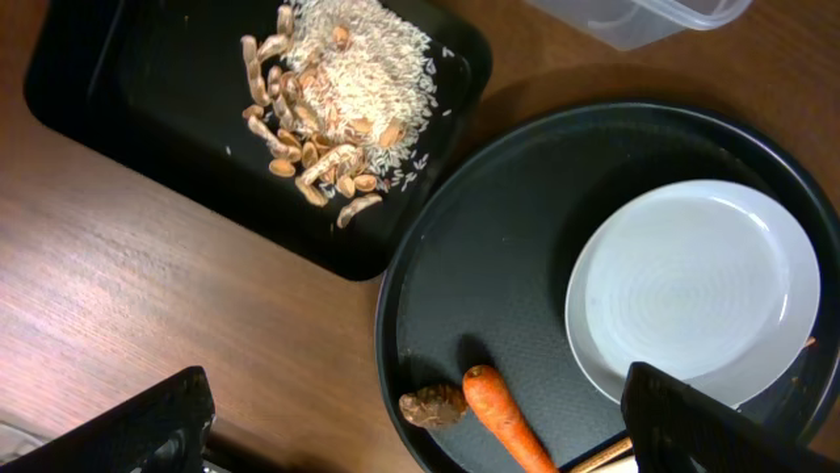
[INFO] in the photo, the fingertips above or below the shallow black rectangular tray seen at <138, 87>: Below.
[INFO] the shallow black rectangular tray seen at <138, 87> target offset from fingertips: 20.8 centimetres left, 3.5 centimetres up, 25.8 centimetres forward.
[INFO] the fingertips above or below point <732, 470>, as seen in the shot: Above.
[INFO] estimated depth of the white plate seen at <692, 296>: 33.6 centimetres.
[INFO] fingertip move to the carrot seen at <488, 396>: 5.3 centimetres right, 17.9 centimetres down, 16.9 centimetres forward.
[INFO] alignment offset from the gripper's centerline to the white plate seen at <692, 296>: 21.6 centimetres right, 11.7 centimetres down.
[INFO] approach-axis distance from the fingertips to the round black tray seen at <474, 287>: 21.5 centimetres.
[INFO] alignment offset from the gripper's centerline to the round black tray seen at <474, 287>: 4.3 centimetres right, 11.0 centimetres down.
